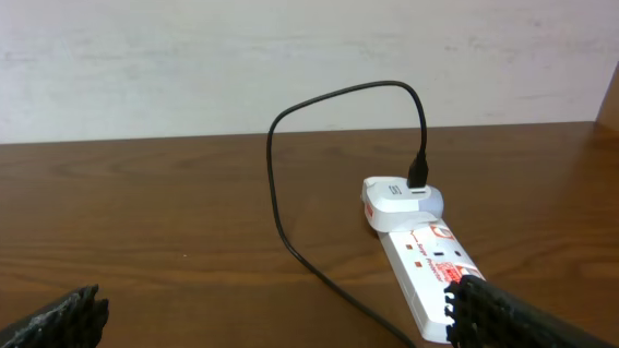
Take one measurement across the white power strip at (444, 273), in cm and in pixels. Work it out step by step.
Physical span ~ 6.1 cm
Edge pixels: (403, 291), (471, 262)
Apparent span = sqrt((471 - 403)**2 + (291 - 262)**2) = 74 px
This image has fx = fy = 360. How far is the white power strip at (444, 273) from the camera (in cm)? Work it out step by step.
Depth = focal length * physical span / apparent span = 360 * 6.1 / 74 = 29.7 cm
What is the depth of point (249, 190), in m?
0.46
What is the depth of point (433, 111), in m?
0.59
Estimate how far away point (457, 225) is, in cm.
37.6
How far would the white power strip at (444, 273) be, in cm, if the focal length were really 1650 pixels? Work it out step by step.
Depth = focal length * physical span / apparent span = 1650 * 6.1 / 74 = 136.0 cm
